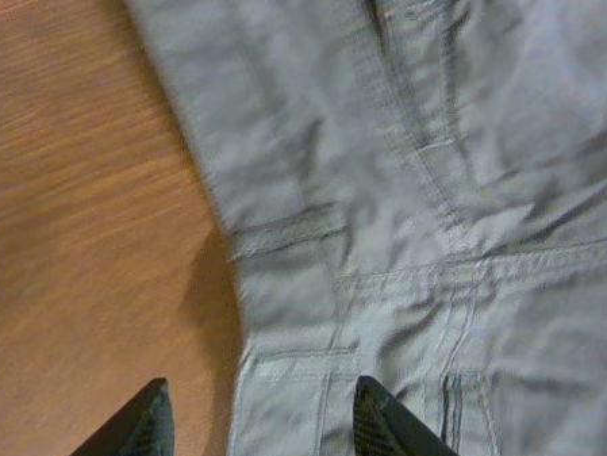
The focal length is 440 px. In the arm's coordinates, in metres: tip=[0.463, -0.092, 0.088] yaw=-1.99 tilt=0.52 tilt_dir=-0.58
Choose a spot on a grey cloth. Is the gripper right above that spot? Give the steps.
Grey cloth: at (444, 144)
Where the gripper would land: (245, 334)
Gap right in the picture ≈ 0.093 m
Gap up in the picture ≈ 0.087 m
Picture right, in the arm's axes = (cos(yaw), sin(yaw)) = (cos(-1.99), sin(-1.99)) = (-0.407, -0.913)
Picture up, in the arm's axes = (-sin(yaw), cos(yaw)) = (0.913, -0.407)
Move = gap right × picture right + gap up × picture up = 0.093 × (-0.407, -0.913) + 0.087 × (0.913, -0.407) = (0.042, -0.120) m
Goal = tip + move = (0.463, -0.092) + (0.042, -0.120) = (0.505, -0.212) m
Length of the move = √(0.042² + (-0.120)²) = 0.127 m
Lined up (within 0.02 m)? 0.127 ≥ 0.02, so no
